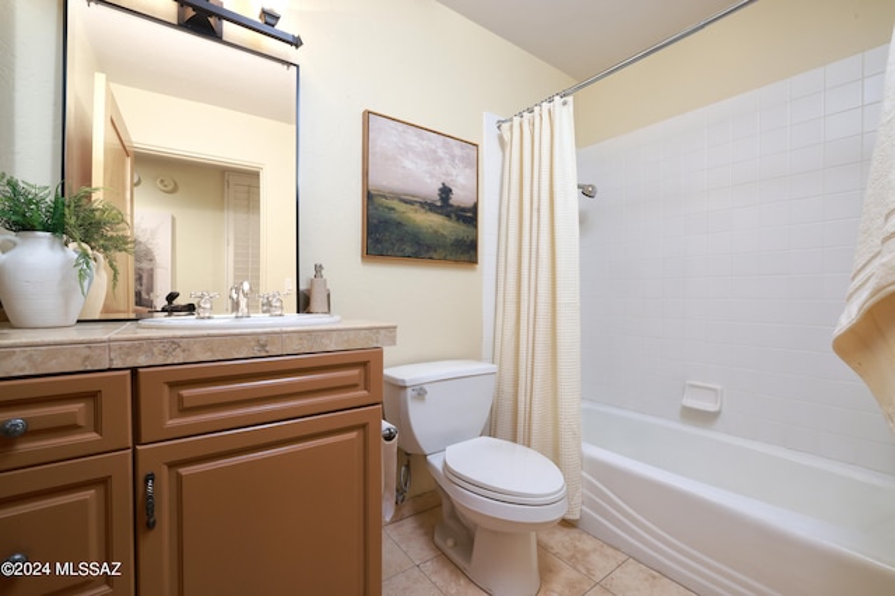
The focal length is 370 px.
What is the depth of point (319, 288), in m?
1.394
